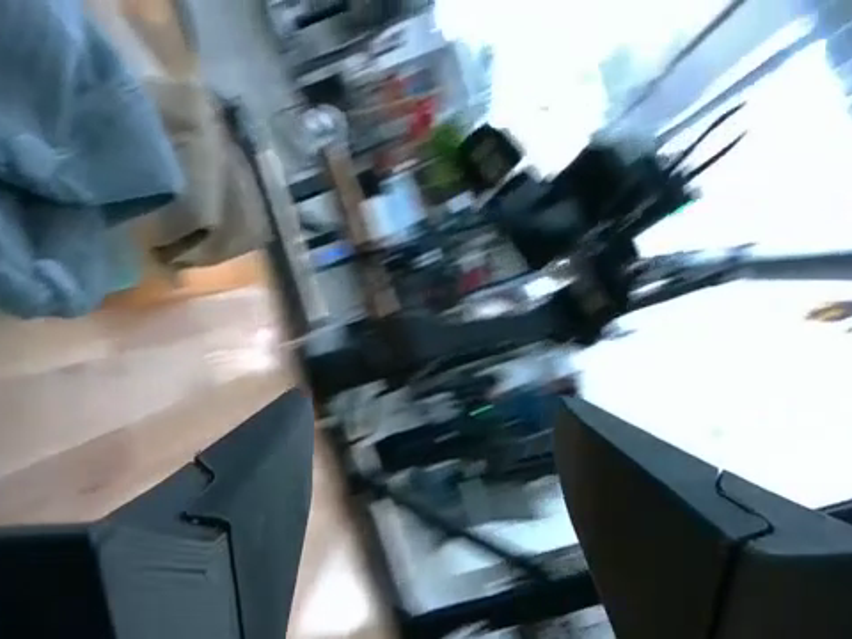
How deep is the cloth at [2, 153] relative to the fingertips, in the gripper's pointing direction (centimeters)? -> About 10.7 cm
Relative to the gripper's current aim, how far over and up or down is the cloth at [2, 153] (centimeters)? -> 14.9 cm to the left; 4.4 cm up
